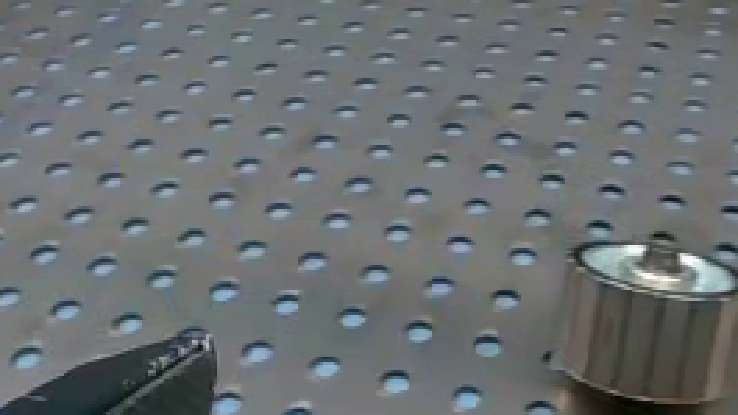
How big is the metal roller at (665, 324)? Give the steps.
Real size ~ 3.4 cm
Edges: (564, 299), (736, 342)
Size in pixels = sqrt((736 - 564)**2 + (342 - 299)**2) = 177 px
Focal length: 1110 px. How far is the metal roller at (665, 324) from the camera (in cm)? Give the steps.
Depth = focal length * real size / size in pixels = 1110 * 3.4 / 177 = 21.3 cm
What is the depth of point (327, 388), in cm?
23.4
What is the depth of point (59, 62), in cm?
33.7
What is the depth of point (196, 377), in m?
0.096
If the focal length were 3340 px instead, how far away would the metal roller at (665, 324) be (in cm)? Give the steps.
Depth = focal length * real size / size in pixels = 3340 * 3.4 / 177 = 64.2 cm
